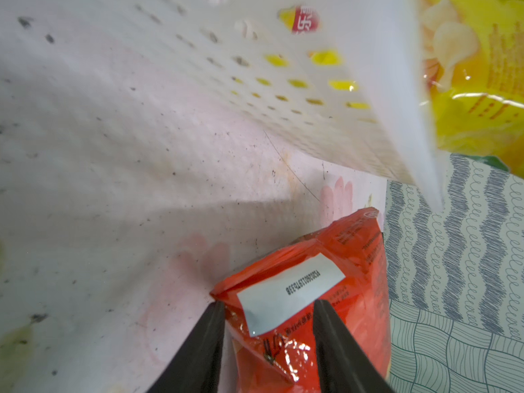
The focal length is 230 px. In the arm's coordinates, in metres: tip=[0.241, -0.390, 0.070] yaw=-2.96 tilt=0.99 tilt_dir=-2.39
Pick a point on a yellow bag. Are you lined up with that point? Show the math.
Yellow bag: pixel (510, 48)
Spot straight below the gripper: (239, 300)
Error right in the image: about 0.080 m
Error up in the image: about 0.110 m
Image right, in the arm's axes = (cos(yaw), sin(yaw)) = (cos(-2.96), sin(-2.96)) = (-0.984, -0.181)
Image up, in the arm's axes = (-sin(yaw), cos(yaw)) = (0.181, -0.984)
Move = error right * image right + error up * image up = 0.080 * (-0.984, -0.181) + 0.110 * (0.181, -0.984) = (-0.059, -0.123) m
New position = tip + move = (0.241, -0.390) + (-0.059, -0.123) = (0.182, -0.513) m
Length of the move = sqrt((-0.059)^2 + (-0.123)^2) = 0.136 m
Lined up (within 0.02 m)? 0.136 >= 0.02, so no
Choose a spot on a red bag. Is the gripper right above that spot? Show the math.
Red bag: pixel (335, 264)
Spot straight below the gripper: (239, 300)
Error right in the image: about 0.059 m
Error up in the image: about 0.005 m
Image right, in the arm's axes = (cos(yaw), sin(yaw)) = (cos(-2.96), sin(-2.96)) = (-0.984, -0.181)
Image up, in the arm's axes = (-sin(yaw), cos(yaw)) = (0.181, -0.984)
Move = error right * image right + error up * image up = 0.059 * (-0.984, -0.181) + 0.005 * (0.181, -0.984) = (-0.057, -0.016) m
New position = tip + move = (0.241, -0.390) + (-0.057, -0.016) = (0.184, -0.406) m
Length of the move = sqrt((-0.057)^2 + (-0.016)^2) = 0.059 m
Lined up (within 0.02 m)? 0.059 >= 0.02, so no
